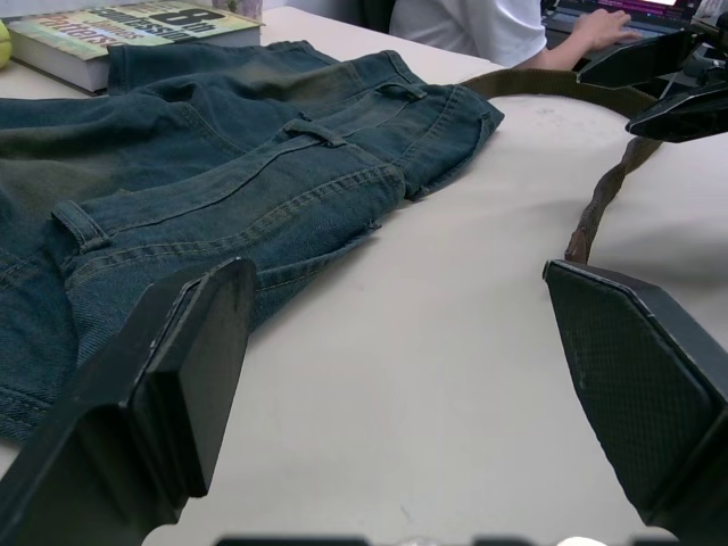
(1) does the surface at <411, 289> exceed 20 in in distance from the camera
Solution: no
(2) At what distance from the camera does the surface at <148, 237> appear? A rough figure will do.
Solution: 9 in
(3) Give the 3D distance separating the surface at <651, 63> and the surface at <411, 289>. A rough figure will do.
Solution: 9 in
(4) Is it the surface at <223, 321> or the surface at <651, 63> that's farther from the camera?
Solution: the surface at <651, 63>
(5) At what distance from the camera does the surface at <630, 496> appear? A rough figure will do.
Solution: 3 in
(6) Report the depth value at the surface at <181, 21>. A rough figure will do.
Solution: 21 in
